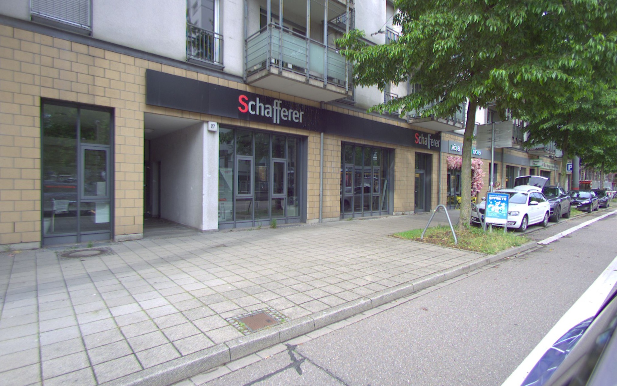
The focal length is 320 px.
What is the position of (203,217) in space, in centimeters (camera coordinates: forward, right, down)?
(878, -277, 74)

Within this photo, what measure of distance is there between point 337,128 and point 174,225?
6466 millimetres

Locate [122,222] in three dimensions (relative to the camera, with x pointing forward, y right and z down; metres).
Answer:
(7.41, -4.23, 0.74)

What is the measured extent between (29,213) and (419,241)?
8642 mm

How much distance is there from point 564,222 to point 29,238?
1893 cm

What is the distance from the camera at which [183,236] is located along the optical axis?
8111mm

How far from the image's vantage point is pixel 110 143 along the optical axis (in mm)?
7531

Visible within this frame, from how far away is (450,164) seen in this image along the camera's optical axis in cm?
1798

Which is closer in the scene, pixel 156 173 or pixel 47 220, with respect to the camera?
pixel 47 220

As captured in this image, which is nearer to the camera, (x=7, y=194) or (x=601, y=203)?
(x=7, y=194)

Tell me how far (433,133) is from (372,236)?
31.8ft

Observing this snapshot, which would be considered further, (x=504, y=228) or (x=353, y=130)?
(x=353, y=130)

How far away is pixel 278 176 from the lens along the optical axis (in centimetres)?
2072

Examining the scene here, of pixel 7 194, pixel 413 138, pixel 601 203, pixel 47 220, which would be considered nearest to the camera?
pixel 7 194

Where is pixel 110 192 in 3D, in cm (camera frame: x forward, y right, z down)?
(756, -460, 8)

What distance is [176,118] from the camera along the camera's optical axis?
846 centimetres

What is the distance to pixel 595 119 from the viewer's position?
17.0m

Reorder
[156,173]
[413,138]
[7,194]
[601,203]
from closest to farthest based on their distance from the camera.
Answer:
[7,194]
[156,173]
[413,138]
[601,203]

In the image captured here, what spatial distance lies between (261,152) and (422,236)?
13032mm

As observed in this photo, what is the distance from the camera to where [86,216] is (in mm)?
8697

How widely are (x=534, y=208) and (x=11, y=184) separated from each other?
1526cm

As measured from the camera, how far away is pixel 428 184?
17.0 metres

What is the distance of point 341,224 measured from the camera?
10911mm
